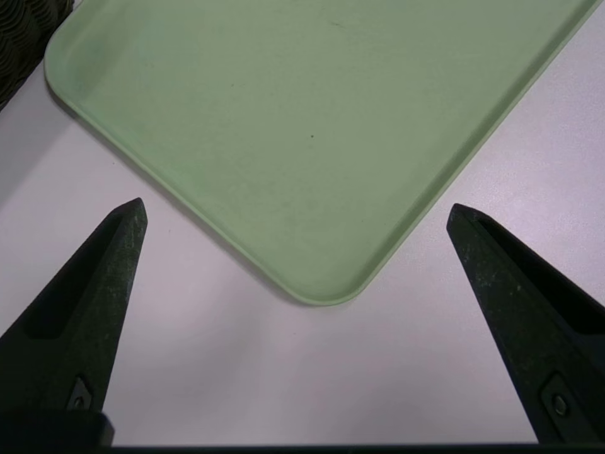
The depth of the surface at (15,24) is 22.3 cm.
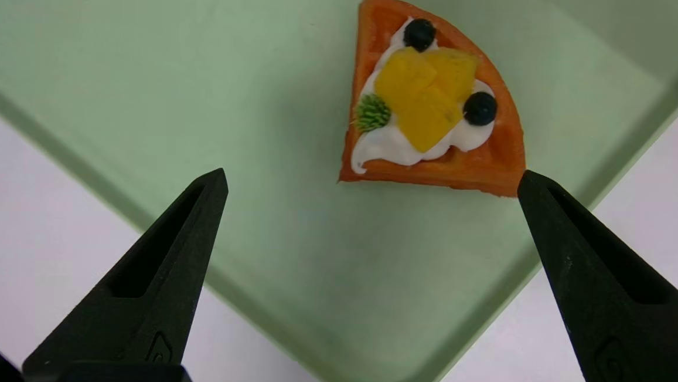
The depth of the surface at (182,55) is 21.7 cm.
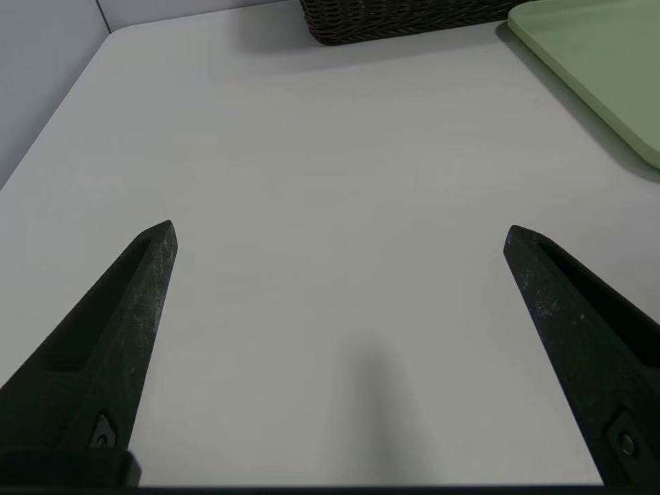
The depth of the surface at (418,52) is 40.6 cm.
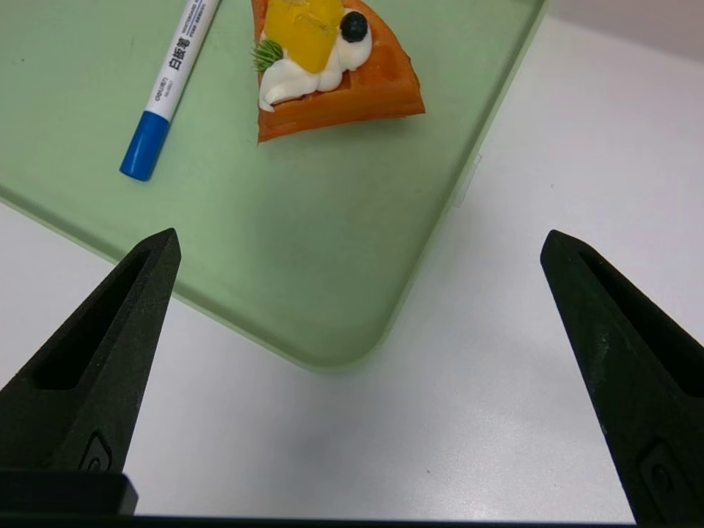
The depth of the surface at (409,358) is 24.7 cm.
